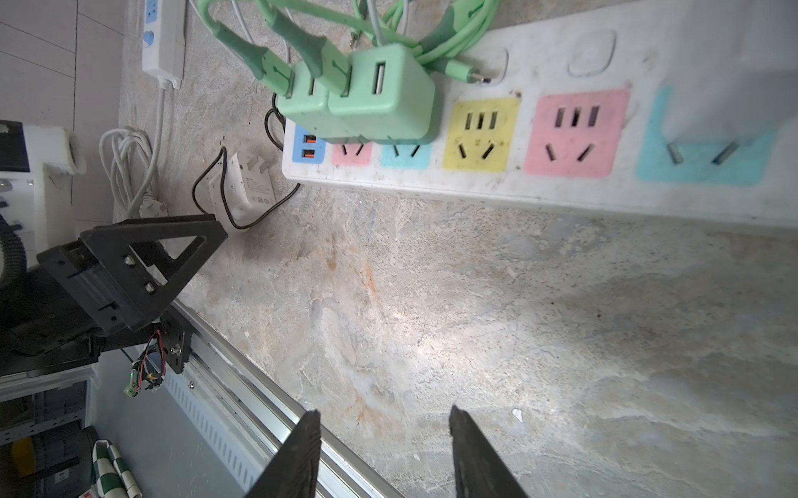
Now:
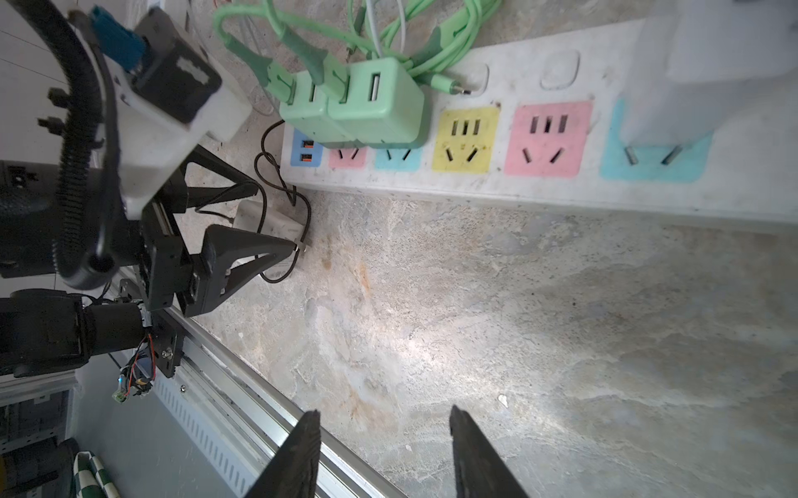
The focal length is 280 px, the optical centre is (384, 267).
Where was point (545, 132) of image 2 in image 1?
[572, 126]
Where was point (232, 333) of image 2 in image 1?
[238, 332]
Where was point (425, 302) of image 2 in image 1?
[434, 308]
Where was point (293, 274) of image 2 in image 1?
[297, 274]
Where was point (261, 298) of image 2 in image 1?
[266, 298]
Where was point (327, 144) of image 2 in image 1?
[330, 140]
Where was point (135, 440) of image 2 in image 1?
[148, 432]
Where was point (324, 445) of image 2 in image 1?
[328, 446]
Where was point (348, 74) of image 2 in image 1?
[350, 64]
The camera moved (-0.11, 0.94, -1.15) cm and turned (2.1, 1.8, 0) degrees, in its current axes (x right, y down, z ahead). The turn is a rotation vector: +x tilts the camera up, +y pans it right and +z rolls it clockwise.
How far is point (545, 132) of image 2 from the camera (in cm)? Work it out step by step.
Match in image 1: (572, 126)
Lens distortion: small, but non-square pixels can throw off triangulation
Depth by eye ≈ 14.1 cm
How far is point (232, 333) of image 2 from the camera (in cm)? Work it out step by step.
Match in image 1: (238, 332)
Lens distortion: small
Without the rotation = (238, 332) rotated by (-2.1, -1.8, 0) degrees = (225, 344)
Shift in y = 344 - 333 = 11 px
Pixels from centre = 344 - 267 = 77 px
Depth = (focal length * move down - pixels from centre * move ahead) / shift = (280 * 0.94 - 77 * (-1.15)) / 11 = (263.2 - (-88.55)) / 11 = 351.75 / 11 = 32.0 cm
